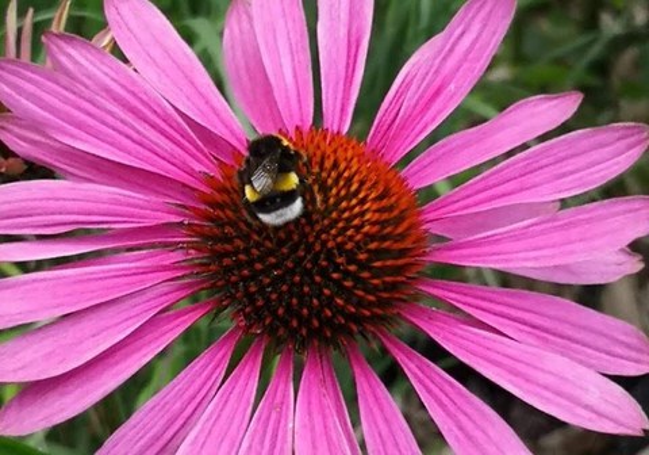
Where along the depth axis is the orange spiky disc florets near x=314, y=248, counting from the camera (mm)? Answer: By my estimate, the orange spiky disc florets near x=314, y=248 are 255 millimeters from the camera.
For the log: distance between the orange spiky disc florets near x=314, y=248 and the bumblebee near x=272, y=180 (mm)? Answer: Going straight from the orange spiky disc florets near x=314, y=248 to the bumblebee near x=272, y=180 covers 19 millimeters.
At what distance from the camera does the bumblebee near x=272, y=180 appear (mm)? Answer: The camera's distance to the bumblebee near x=272, y=180 comes out to 239 millimeters.
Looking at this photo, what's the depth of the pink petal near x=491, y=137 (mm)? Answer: Looking through the camera, the pink petal near x=491, y=137 is about 269 millimeters away.
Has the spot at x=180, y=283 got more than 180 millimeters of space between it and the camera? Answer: Yes.
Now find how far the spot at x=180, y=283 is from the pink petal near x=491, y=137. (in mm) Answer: The segment joining the pink petal near x=491, y=137 and the spot at x=180, y=283 has a length of 54 millimeters.
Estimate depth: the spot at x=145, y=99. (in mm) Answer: Seen from the camera, the spot at x=145, y=99 lies at a depth of 258 millimeters.
